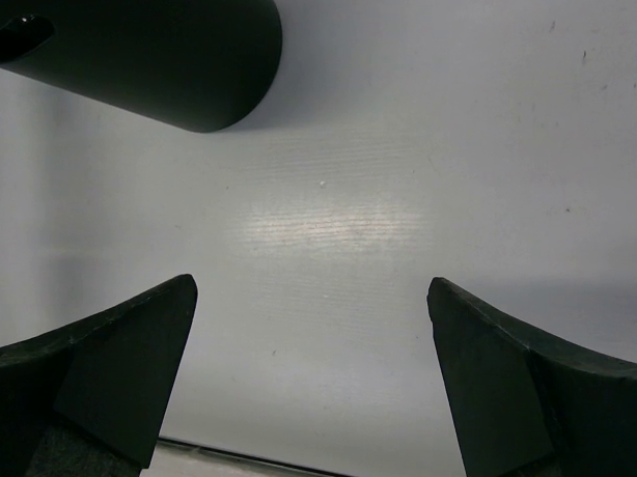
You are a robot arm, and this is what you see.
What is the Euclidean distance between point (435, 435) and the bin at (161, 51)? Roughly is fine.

Approximately 38 cm.

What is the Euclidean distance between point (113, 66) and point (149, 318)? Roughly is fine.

Approximately 24 cm.

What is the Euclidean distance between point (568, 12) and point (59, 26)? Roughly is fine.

Approximately 37 cm.

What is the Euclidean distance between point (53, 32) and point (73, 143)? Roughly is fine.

Approximately 33 cm.

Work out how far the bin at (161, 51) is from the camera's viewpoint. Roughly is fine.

29 cm, roughly.

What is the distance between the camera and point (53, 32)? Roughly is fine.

Roughly 24 cm from the viewpoint.

